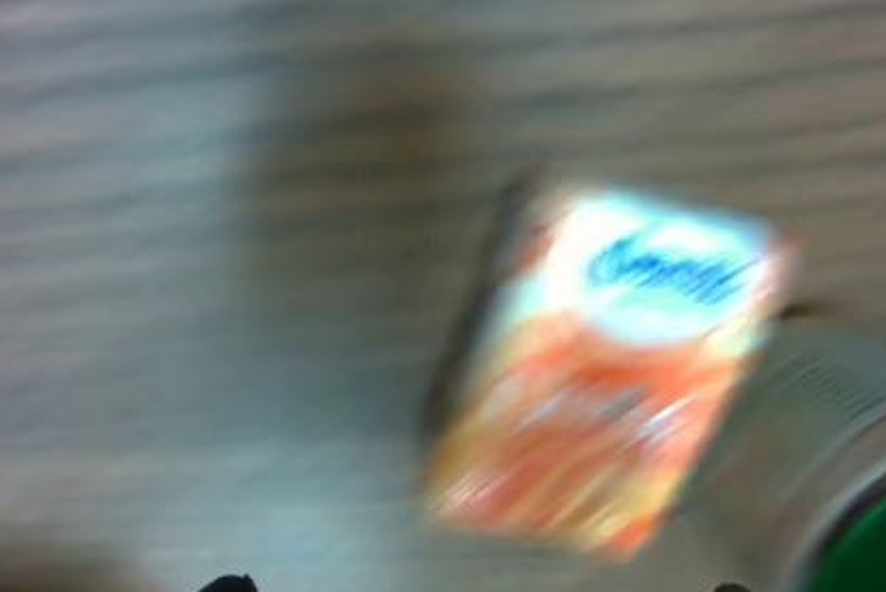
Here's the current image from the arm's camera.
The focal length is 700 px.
Q: The orange Kleenex tissue pack less wide than 3 cm? Answer yes or no.
A: No.
Q: From this vantage point, how far off is the orange Kleenex tissue pack?
A: Roughly 13.1 cm.
